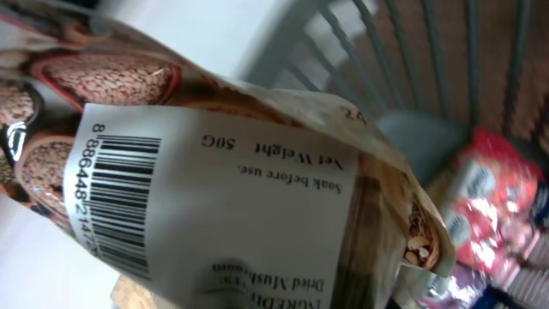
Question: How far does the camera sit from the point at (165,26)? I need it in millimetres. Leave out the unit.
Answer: 491

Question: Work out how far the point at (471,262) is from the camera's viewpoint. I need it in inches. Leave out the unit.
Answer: 10

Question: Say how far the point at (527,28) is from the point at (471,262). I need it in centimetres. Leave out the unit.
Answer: 20

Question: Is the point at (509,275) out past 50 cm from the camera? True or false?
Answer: false

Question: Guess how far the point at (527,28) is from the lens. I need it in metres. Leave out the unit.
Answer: 0.20

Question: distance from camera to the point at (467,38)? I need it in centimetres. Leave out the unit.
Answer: 24

